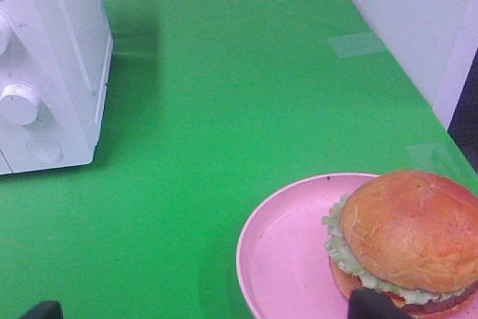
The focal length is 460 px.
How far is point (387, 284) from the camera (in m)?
0.32
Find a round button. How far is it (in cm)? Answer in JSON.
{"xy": [45, 148], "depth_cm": 49.9}
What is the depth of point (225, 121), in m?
0.57
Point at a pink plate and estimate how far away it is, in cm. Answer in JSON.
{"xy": [295, 300], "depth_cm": 39.4}
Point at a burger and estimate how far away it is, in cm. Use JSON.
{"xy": [412, 238], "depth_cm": 30.2}
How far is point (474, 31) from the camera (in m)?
0.48
